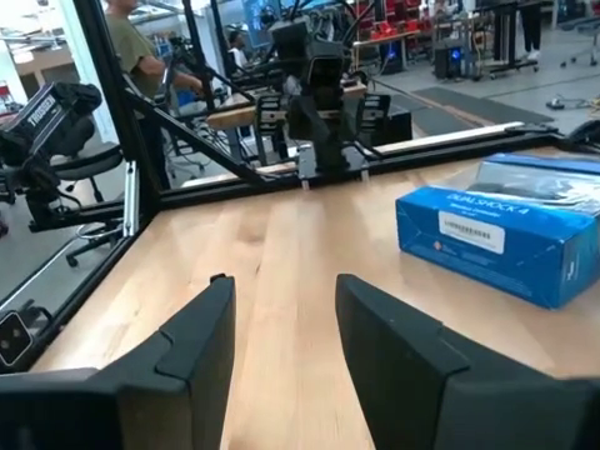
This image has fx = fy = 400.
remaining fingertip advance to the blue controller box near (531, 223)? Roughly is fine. 23 centimetres
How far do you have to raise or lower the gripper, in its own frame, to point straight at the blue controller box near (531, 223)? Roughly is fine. Down: 6 centimetres
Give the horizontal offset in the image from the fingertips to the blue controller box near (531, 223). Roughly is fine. Right: 23 centimetres
